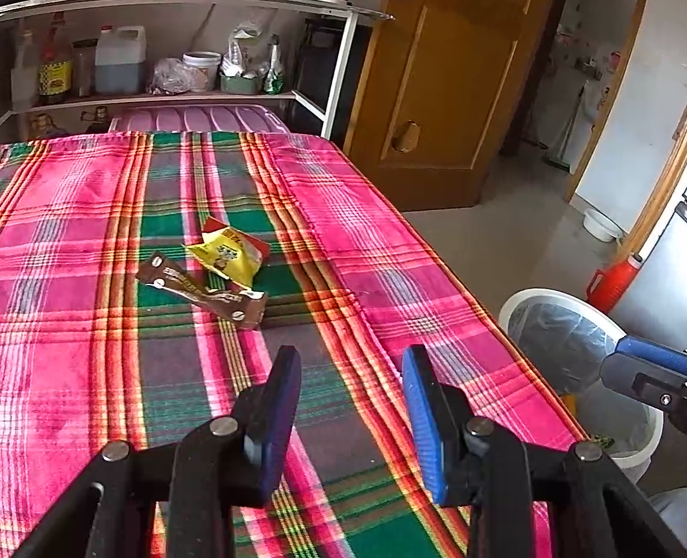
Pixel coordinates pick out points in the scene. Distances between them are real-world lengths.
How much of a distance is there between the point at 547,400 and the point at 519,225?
169.8cm

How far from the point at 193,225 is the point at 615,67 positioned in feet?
12.566

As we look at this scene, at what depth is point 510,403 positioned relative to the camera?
0.213 meters

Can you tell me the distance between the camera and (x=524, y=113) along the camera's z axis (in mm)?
2535

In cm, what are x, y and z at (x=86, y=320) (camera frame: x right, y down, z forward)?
(-16.0, 2.8, 18.9)

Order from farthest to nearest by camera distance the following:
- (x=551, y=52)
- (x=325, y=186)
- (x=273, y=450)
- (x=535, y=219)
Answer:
(x=551, y=52) → (x=535, y=219) → (x=325, y=186) → (x=273, y=450)

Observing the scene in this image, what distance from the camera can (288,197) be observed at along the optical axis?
347 millimetres

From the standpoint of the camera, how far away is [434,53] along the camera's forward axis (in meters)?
1.030

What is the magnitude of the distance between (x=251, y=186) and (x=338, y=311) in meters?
0.172

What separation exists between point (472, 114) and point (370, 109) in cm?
48.1

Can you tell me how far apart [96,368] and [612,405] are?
1.712ft

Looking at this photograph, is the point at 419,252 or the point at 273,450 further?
the point at 419,252

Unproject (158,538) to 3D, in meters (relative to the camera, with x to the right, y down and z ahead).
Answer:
(-0.079, 0.112, 0.114)

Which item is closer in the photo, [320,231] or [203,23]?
[320,231]

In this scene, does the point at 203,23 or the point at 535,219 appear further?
the point at 535,219

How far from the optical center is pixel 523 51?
1.175 metres

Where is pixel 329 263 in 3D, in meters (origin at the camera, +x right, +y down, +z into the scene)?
(-0.010, -0.012, 0.284)

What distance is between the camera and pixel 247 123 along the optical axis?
3.321ft

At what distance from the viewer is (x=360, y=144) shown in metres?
1.164

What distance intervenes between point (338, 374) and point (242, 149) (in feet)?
1.036

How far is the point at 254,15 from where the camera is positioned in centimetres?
83.3

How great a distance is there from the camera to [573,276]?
1.470 m

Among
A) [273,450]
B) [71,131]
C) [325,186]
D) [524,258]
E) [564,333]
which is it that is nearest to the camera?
[273,450]
